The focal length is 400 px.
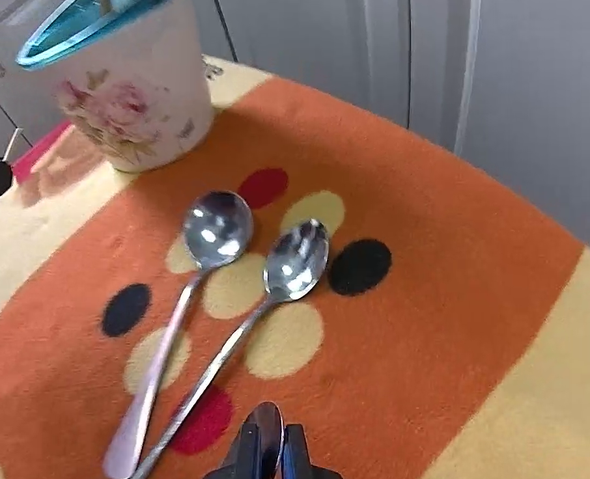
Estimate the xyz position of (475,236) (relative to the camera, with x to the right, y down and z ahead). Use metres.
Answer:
(0.097, -0.006, 0.202)

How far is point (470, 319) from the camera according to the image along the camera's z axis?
17.5cm

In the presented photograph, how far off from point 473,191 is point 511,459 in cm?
14.8

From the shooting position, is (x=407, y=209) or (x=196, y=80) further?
(x=196, y=80)

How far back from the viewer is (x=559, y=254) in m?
0.19

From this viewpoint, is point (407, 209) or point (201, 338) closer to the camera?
point (201, 338)

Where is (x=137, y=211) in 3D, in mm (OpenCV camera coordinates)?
(-103, -22, 252)

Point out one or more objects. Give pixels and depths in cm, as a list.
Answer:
- counter [485,329]: 17.1 cm
- slimmer oval-bowled spoon [296,262]: 19.1 cm
- round-bowled spoon [193,277]: 21.1 cm

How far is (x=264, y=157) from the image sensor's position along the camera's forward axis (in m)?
0.26

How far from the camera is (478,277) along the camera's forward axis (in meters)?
0.19

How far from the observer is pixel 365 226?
0.706 feet

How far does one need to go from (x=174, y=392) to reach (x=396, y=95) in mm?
563

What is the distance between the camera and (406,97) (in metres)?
0.58

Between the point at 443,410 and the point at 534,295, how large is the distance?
78mm

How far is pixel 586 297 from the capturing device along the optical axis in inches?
6.79

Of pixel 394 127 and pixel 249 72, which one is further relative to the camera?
pixel 249 72

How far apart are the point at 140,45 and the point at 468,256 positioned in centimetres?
21.0

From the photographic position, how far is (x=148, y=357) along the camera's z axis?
18.6 centimetres
